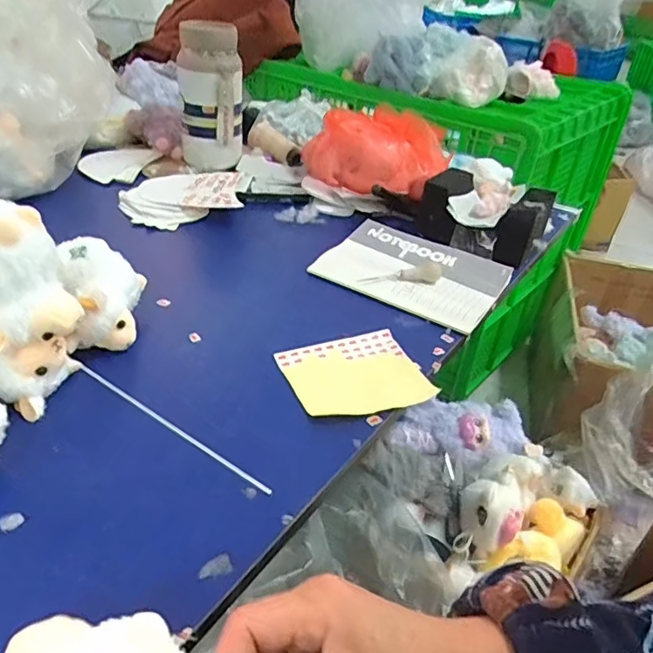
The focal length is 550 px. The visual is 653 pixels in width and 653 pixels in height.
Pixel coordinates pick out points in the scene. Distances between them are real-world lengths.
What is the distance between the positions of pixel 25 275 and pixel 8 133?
38.2cm

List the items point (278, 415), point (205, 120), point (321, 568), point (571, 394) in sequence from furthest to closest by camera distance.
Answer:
point (571, 394) → point (205, 120) → point (321, 568) → point (278, 415)

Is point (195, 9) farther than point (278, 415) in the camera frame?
Yes

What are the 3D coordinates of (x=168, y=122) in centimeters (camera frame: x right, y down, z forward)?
(-24.8, -32.1, 86.0)

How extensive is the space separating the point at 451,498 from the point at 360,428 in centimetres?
35.2

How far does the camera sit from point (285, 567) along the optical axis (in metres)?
0.628

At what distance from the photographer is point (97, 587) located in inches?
12.26

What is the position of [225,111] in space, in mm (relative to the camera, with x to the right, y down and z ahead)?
(-146, -312, 792)

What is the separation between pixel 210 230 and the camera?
2.304ft

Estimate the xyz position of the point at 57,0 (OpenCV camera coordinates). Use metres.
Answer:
(-0.318, -0.385, 0.645)

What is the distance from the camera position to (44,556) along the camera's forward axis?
0.325 metres

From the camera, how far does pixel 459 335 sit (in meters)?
0.559

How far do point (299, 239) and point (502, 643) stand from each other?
0.533 metres

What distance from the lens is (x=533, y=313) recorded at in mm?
1387

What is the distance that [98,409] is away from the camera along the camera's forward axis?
0.431m

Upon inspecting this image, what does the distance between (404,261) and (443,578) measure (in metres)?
0.372

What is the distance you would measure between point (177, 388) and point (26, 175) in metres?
0.412

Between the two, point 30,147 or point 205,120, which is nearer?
point 30,147

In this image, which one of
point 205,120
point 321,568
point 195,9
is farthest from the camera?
point 195,9

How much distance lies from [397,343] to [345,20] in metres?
0.842

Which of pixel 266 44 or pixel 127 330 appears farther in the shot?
pixel 266 44

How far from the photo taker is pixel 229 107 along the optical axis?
31.13 inches

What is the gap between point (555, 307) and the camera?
1.297 meters
